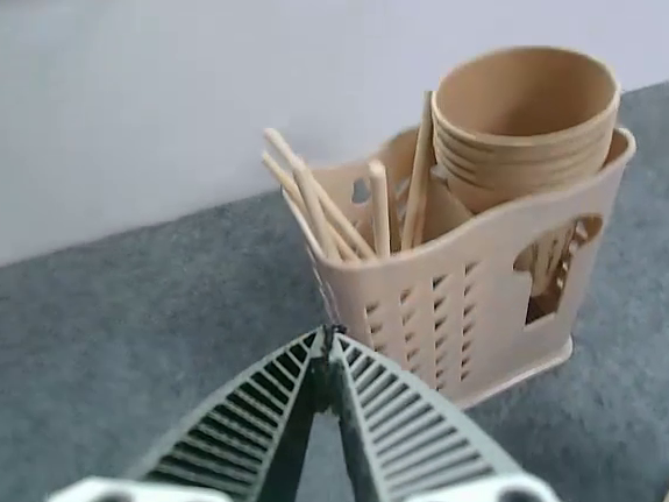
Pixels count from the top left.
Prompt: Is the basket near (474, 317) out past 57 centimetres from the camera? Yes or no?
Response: no

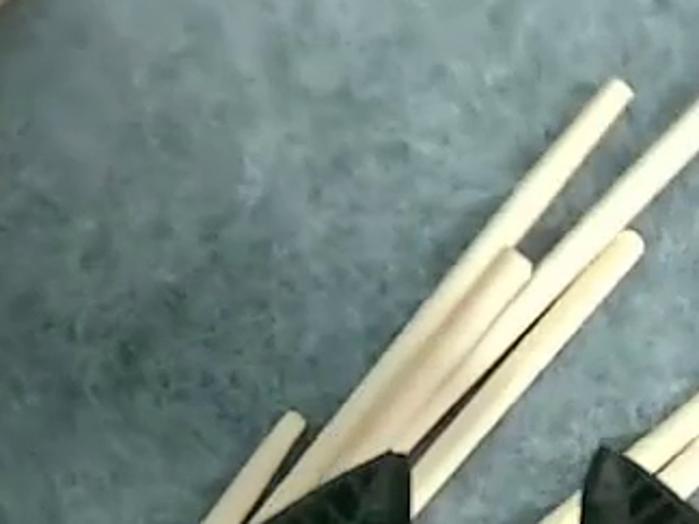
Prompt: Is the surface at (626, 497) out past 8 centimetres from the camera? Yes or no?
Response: yes

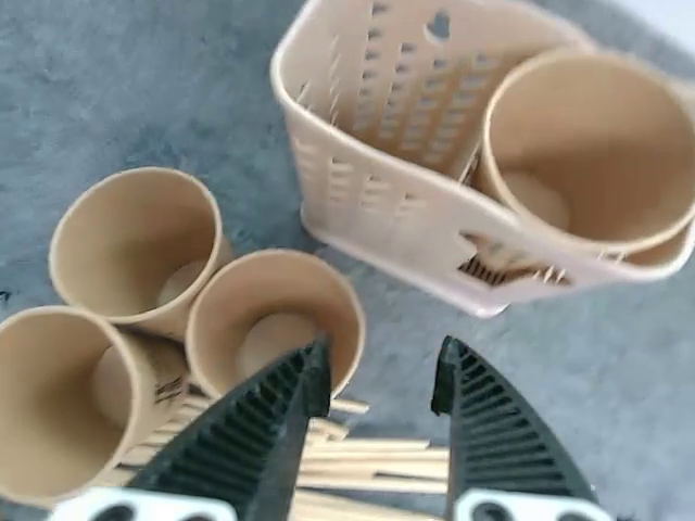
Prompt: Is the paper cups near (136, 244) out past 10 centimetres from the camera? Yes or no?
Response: yes

